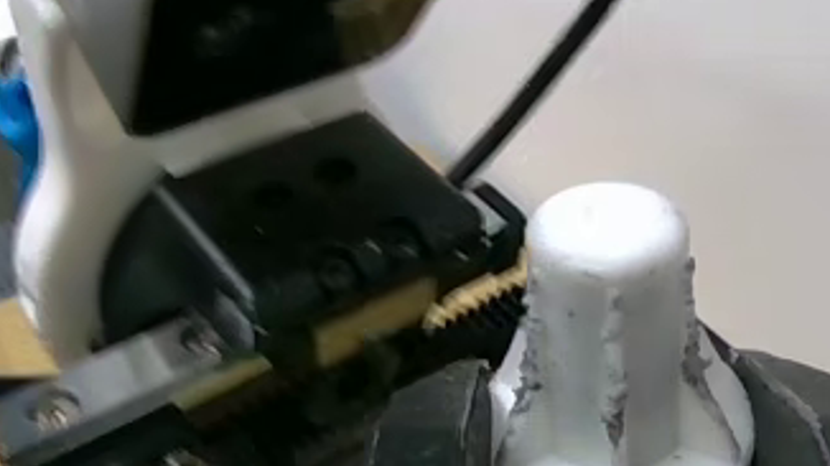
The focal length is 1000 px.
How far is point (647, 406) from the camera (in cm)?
8.3
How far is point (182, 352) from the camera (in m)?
0.129
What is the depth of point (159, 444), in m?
0.126
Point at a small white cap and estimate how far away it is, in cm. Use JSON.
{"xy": [619, 413], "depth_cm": 8.3}
